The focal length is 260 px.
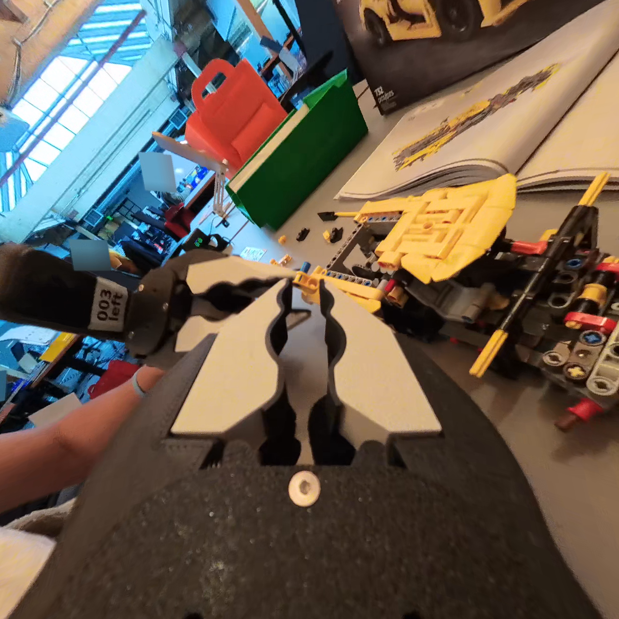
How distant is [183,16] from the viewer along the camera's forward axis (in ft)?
16.071

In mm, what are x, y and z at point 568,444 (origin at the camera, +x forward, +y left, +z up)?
(112, -112, -58)

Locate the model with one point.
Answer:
(445,234)

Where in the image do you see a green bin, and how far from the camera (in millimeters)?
(301, 161), 472 millimeters

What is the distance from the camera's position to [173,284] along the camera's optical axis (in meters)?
0.203

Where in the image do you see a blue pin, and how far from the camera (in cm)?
(306,266), 15.7 cm

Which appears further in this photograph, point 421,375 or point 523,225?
point 523,225

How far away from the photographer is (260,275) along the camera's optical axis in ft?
0.552

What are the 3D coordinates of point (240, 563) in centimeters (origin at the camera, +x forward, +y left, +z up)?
(4.1, 1.1, -4.0)

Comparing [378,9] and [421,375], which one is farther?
[378,9]

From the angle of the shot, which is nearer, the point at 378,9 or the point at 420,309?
the point at 420,309

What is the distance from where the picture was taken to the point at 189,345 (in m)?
0.179

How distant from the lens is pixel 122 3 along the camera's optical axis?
14.011 ft

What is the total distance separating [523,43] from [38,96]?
694.2cm

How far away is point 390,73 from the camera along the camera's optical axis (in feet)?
1.384

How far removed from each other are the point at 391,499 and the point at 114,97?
24.190 ft

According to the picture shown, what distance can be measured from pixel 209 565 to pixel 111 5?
23.417 ft

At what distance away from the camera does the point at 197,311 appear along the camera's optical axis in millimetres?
213

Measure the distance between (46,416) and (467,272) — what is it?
2.687m

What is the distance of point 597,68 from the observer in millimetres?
200
